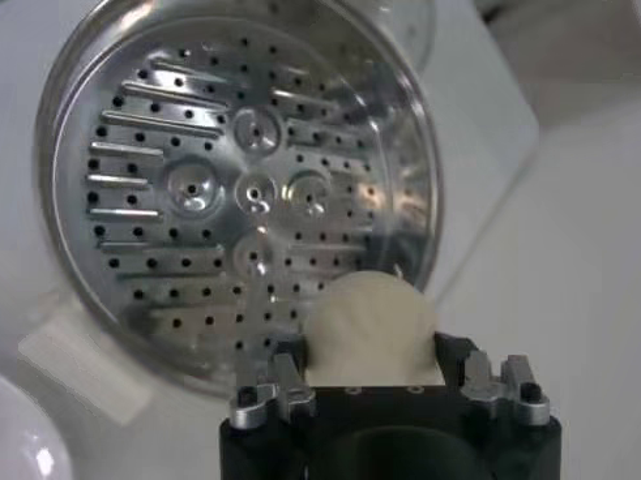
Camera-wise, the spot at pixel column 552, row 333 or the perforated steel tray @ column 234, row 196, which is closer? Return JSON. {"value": "perforated steel tray @ column 234, row 196"}
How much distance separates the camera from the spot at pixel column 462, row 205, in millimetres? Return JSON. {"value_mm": 686}
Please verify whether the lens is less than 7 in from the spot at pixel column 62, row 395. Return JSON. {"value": false}
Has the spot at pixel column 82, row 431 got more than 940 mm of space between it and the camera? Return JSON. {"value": false}
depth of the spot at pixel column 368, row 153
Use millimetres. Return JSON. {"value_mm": 422}
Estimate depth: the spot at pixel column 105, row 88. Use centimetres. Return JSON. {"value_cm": 31.3}
